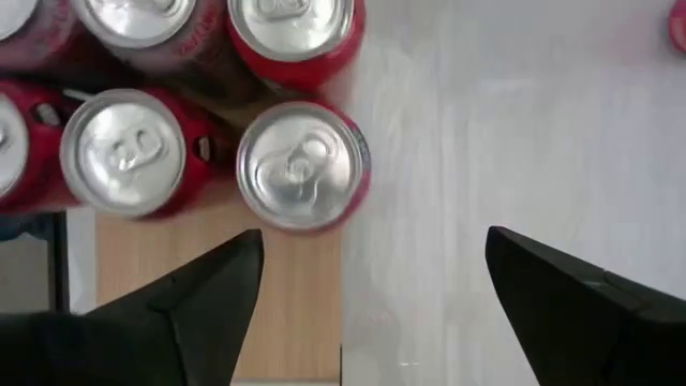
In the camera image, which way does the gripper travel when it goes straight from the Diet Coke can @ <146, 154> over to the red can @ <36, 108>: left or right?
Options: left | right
left
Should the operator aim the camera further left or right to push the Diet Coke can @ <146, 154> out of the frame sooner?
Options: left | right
right
